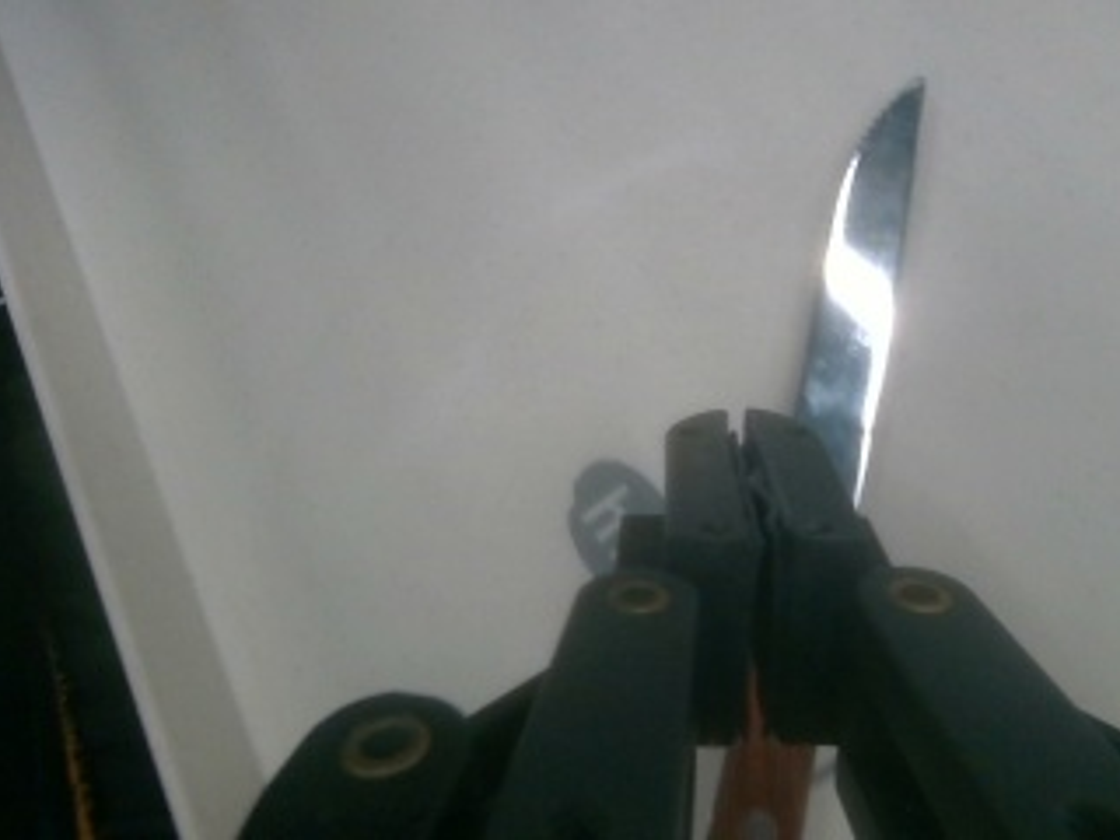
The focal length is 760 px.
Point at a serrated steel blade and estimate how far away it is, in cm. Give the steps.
Position in the image: (855, 278)
Edges: (825, 282), (894, 294)
Size in the image = sqrt((894 - 825)^2 + (294 - 282)^2) = 70 px
Actual size ≈ 1.4 cm
Depth = focal length * actual size / size in the image = 760 * 1.4 / 70 = 15.2 cm
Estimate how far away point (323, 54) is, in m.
0.179
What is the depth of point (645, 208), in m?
0.164
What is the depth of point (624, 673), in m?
0.060
